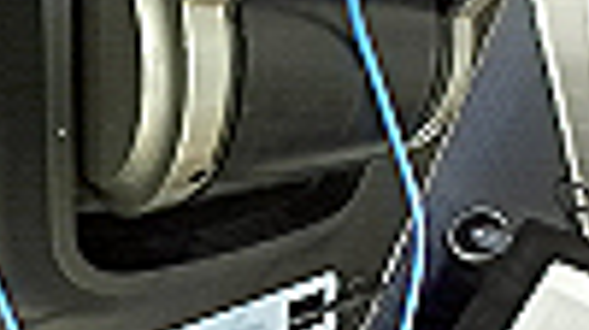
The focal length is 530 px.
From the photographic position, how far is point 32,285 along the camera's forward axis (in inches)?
8.87

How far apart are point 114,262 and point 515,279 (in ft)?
3.461

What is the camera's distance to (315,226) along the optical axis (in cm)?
32.1

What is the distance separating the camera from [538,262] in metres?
1.136

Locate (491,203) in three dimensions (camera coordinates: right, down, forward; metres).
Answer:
(0.504, 0.102, 1.437)

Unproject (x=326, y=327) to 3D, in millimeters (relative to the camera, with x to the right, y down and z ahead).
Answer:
(23, 118, 385)

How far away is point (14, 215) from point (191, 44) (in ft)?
0.376

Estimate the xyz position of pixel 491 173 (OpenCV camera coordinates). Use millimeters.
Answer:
(483, 25, 1382)

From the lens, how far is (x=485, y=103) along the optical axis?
1252 mm

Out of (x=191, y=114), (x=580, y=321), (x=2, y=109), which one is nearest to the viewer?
(x=191, y=114)

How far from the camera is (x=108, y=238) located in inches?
10.16

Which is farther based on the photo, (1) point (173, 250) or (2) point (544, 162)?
(2) point (544, 162)

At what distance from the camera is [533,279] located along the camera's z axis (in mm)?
1120

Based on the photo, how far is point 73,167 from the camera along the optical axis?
20.7cm

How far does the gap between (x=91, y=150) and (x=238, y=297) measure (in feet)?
0.519

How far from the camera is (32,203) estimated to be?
20.6 cm

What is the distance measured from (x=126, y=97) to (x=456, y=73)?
0.161m

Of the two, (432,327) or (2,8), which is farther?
(432,327)

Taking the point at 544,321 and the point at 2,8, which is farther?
the point at 544,321

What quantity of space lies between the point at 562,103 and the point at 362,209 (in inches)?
52.60

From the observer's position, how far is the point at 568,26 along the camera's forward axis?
4.299ft

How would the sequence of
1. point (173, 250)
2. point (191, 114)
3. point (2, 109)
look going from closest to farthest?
point (191, 114) < point (2, 109) < point (173, 250)

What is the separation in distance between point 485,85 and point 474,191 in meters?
0.267
